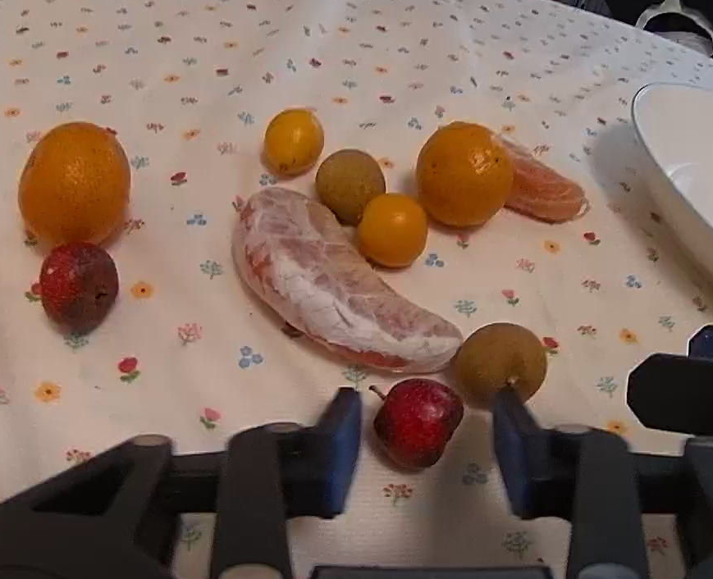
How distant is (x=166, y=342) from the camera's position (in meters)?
0.177

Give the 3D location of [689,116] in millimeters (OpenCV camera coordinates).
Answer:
(194, -101, 311)

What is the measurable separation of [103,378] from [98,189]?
58mm

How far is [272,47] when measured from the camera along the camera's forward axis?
11.70 inches

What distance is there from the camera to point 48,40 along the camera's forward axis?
28.1cm

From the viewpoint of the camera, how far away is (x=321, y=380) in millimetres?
179

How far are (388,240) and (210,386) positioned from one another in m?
0.078

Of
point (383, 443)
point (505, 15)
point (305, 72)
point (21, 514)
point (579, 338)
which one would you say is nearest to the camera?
point (21, 514)

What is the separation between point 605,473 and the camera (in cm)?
8.1

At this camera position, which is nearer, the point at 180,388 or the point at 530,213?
the point at 180,388

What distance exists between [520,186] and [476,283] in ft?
0.173

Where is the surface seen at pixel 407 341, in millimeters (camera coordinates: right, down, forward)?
(14, 15, 174)

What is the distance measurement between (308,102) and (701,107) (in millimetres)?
235

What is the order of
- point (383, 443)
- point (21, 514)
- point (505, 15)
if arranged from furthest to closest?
point (505, 15) > point (383, 443) > point (21, 514)

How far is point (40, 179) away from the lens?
17.0 cm

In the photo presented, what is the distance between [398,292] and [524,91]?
7.61 inches

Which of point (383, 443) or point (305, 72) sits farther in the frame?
point (305, 72)

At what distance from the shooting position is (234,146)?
0.792 ft

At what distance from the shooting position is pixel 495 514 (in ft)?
0.520

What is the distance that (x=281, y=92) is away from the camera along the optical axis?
0.902 ft

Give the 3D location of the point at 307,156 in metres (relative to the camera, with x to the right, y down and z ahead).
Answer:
(-0.020, -0.052, 0.236)

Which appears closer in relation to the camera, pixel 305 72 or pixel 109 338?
pixel 109 338
